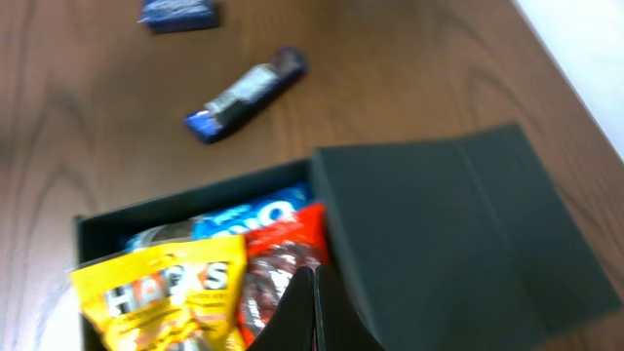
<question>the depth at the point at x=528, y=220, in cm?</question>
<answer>About 31.2 cm</answer>
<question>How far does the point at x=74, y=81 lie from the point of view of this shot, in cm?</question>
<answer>About 35.5 cm</answer>
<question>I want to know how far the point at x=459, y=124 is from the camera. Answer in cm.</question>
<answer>About 34.6 cm</answer>
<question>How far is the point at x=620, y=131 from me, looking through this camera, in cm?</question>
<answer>About 34.4 cm</answer>
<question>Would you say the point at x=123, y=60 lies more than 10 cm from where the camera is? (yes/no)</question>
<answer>Yes</answer>
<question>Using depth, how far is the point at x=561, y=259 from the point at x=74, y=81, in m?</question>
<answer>About 0.545 m</answer>
